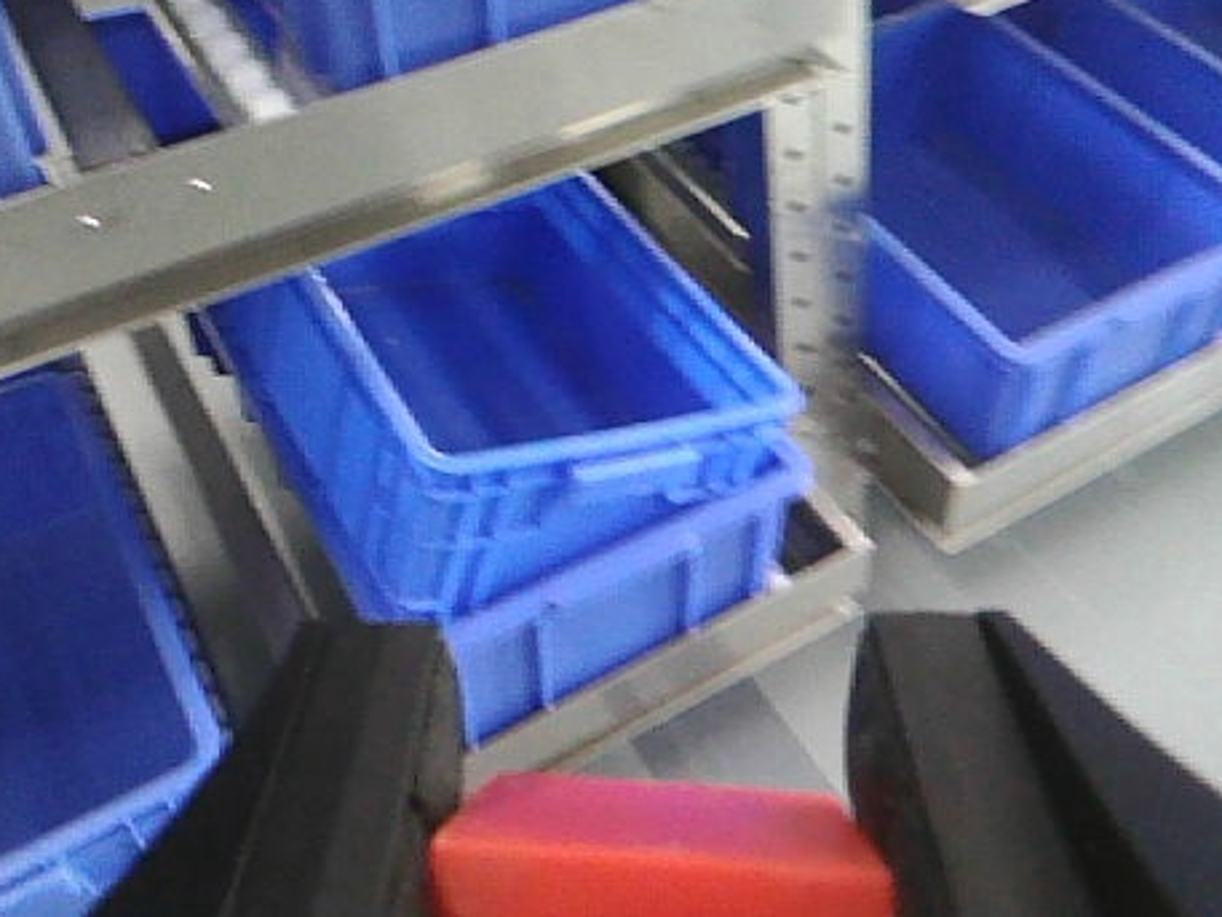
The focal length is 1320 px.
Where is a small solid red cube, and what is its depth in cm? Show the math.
Position in the image: (602, 904)
Edge pixels: (437, 903), (891, 903)
Apparent span = 891 − 437 = 454 px
Actual span ≈ 3.2 cm
Depth = focal length × actual span ÷ apparent span = 1320 × 3.2 ÷ 454 = 9.3 cm
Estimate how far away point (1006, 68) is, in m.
1.457
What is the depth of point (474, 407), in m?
1.184
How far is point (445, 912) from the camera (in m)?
0.096
